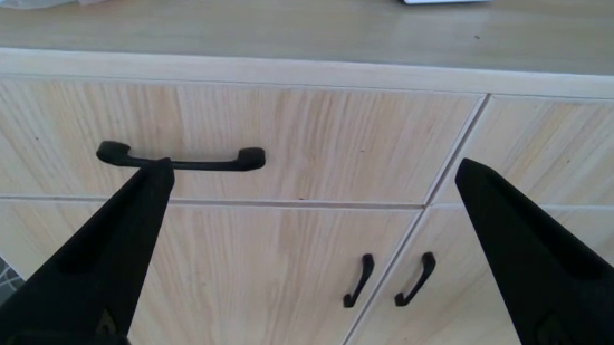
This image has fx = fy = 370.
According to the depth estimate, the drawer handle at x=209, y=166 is 11.0 inches from the camera.
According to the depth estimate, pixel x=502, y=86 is 10.4 inches from the camera.
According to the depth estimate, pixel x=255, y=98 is 10.0 inches from the camera.
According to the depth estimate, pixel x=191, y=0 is 10.8 inches from the camera.
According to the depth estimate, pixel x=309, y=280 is 17.5 inches from the camera.
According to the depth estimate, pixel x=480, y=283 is 18.9 inches from the camera.
